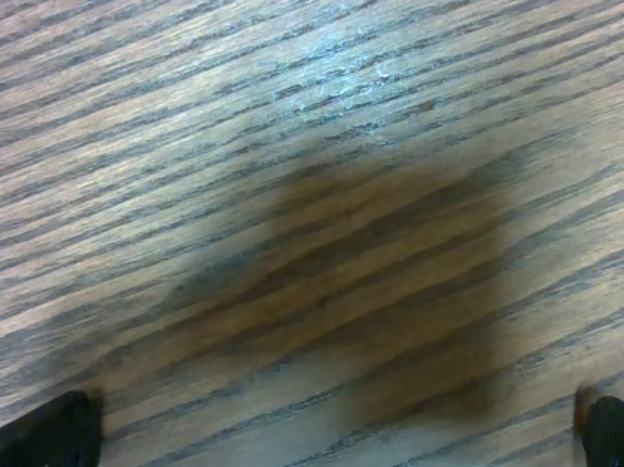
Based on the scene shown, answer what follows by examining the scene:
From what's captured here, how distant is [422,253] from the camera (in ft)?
0.307

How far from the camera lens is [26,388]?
0.338 ft

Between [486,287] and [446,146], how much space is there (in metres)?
0.029

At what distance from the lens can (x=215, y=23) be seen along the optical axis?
0.093 m

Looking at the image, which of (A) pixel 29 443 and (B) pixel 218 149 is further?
(B) pixel 218 149

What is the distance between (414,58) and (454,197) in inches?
1.08

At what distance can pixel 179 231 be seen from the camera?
9.7 centimetres

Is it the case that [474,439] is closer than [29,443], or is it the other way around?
[29,443]

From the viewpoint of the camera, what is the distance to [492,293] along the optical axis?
93 mm

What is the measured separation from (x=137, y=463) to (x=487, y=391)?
7.4 cm

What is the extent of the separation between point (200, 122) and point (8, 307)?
0.054 meters

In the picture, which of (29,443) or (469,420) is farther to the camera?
(469,420)

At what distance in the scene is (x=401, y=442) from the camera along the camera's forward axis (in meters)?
0.097

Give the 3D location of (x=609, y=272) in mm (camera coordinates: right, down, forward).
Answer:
(59, 8, 91)

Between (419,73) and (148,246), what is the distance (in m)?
0.062

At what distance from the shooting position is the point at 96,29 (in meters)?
0.095

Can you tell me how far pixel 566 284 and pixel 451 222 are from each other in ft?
0.087

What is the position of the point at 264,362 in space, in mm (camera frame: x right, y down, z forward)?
(-9, 26, 98)

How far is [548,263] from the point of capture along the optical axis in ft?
0.301

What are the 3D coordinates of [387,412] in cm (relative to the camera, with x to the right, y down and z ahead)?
(1.6, 3.7, 9.7)

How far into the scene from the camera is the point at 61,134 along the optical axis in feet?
0.321
